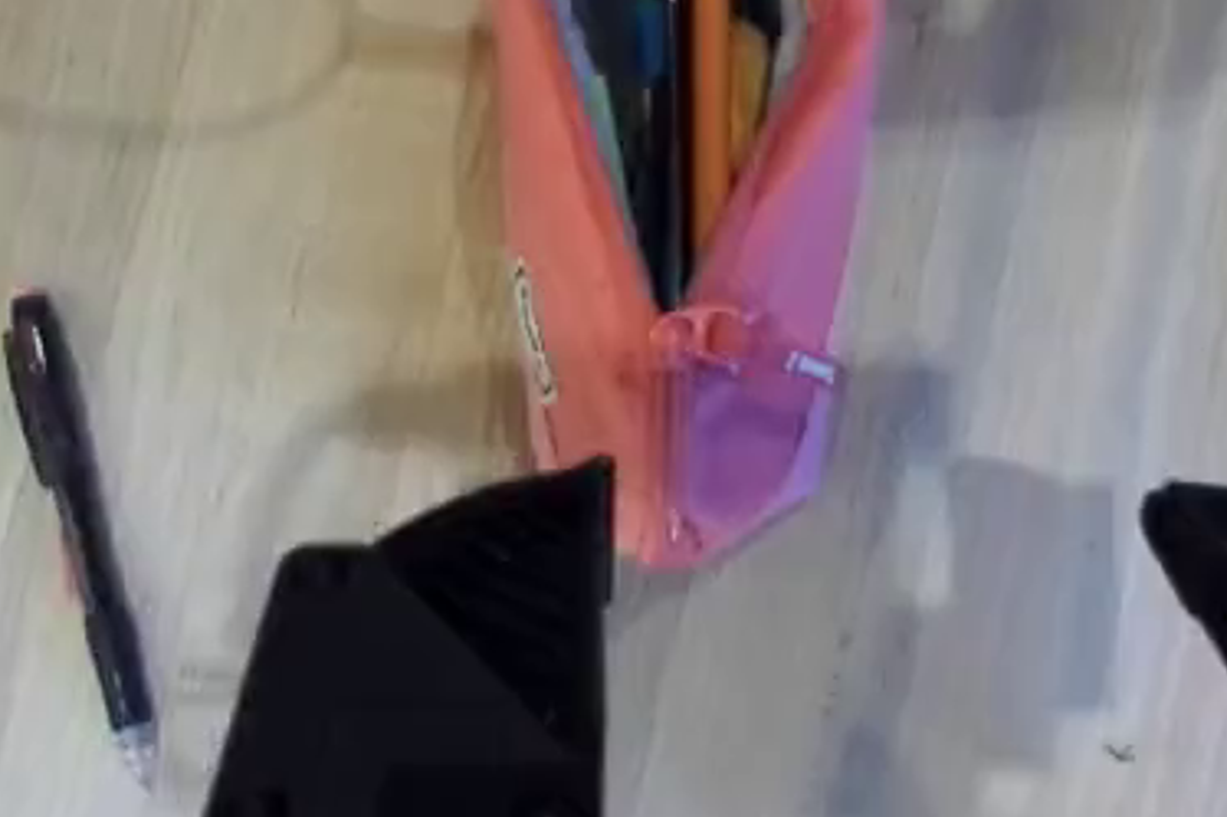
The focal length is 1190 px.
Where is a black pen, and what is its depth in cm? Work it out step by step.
Location: (37, 349)
Edge pixels: (23, 295), (134, 774)
Size in the image = √((134 - 23)² + (774 - 295)²) = 492 px
Real size ≈ 14.1 cm
Distance = focal length · real size / size in the image = 1190 · 14.1 / 492 = 34.1 cm
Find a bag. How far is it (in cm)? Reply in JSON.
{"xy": [693, 388], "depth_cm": 25.8}
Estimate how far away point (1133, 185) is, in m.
0.350
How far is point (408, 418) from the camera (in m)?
0.349
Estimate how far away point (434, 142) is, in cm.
35.4
